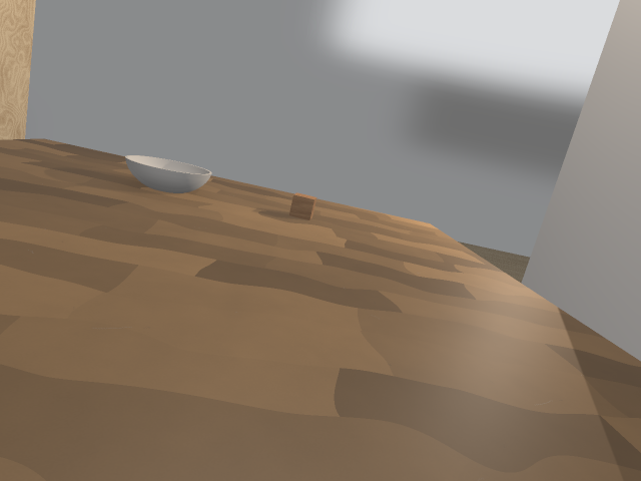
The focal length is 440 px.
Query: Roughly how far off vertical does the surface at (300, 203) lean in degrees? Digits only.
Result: 0
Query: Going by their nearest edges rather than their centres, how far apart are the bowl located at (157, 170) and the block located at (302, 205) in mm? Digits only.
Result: 115
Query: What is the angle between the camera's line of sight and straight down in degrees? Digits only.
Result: 77
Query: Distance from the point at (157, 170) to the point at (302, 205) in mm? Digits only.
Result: 194
